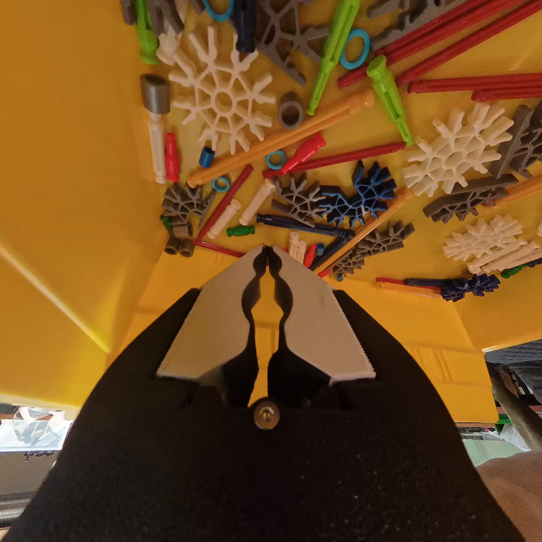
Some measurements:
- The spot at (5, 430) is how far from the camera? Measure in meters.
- 1.546 m
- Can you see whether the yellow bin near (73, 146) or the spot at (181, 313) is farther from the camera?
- the spot at (181, 313)
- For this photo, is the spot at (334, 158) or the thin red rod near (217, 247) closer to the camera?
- the spot at (334, 158)
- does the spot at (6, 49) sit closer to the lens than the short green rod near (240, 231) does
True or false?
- true
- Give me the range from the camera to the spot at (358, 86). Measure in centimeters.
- 8.3 cm
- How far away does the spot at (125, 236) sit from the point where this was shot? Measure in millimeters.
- 97 mm
